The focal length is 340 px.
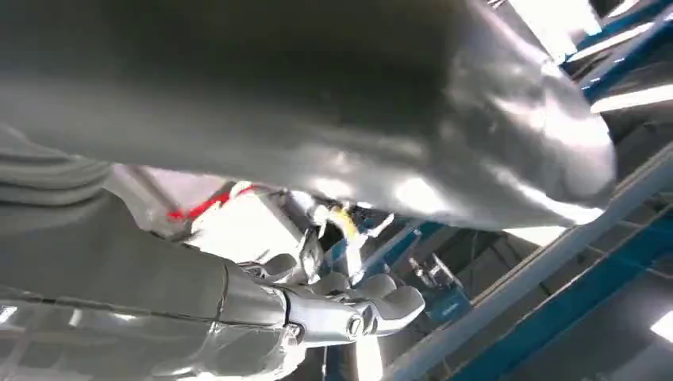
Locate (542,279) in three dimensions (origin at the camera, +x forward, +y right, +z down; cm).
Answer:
(220.5, 133.0, 55.6)

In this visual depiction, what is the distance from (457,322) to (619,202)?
129.0 centimetres

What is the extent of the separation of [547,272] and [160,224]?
88.82 inches

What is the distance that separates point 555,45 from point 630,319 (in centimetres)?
435.8

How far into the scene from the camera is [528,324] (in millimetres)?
1976

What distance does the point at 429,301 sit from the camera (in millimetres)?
2163

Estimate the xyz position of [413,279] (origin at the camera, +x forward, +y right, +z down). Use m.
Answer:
(2.302, 0.511, 0.576)

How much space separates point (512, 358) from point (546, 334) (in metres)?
0.239

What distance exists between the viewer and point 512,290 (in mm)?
2214

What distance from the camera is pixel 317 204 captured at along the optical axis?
2.046 m

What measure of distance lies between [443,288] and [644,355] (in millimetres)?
964

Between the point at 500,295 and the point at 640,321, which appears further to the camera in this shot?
the point at 500,295

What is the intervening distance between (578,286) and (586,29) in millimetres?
4420

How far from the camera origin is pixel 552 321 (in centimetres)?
196.5

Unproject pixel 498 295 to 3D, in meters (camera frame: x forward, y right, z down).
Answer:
(2.219, 1.052, 0.667)

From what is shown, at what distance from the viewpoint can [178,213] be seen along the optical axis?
1.816m

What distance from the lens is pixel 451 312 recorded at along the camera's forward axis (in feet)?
6.919

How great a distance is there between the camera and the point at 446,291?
211.6 cm

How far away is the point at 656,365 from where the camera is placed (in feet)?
5.107
